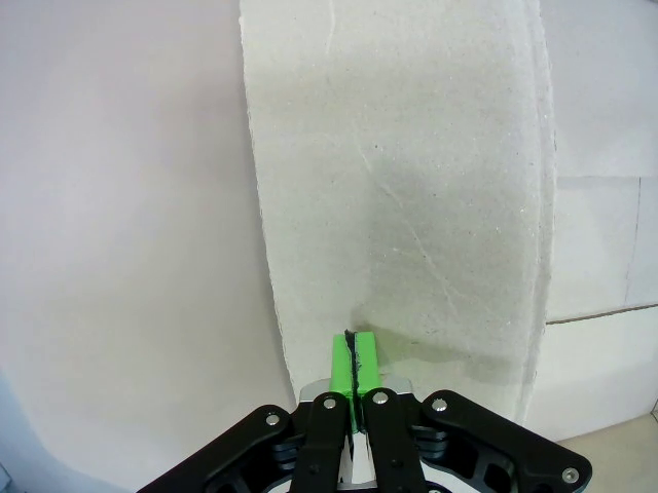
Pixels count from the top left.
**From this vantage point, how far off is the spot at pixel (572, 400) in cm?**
about 22.8 centimetres

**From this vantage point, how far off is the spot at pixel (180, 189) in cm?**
about 20.8 centimetres

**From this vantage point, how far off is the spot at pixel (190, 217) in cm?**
about 21.3 centimetres

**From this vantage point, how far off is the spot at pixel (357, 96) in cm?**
about 13.4 centimetres

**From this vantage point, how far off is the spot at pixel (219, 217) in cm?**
about 21.1 centimetres

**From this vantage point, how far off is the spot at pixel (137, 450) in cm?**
about 29.0 centimetres

